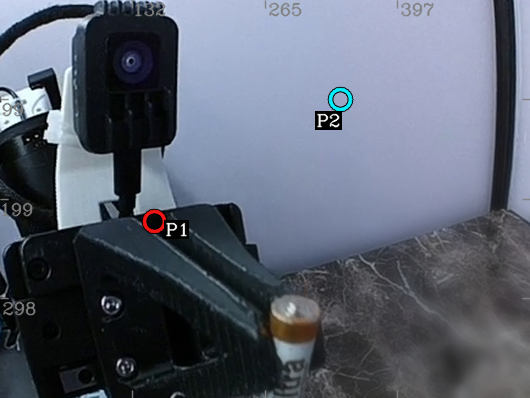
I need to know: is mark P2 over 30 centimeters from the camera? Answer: Yes
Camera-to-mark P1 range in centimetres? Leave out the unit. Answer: 14.5
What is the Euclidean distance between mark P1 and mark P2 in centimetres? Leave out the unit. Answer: 57.2
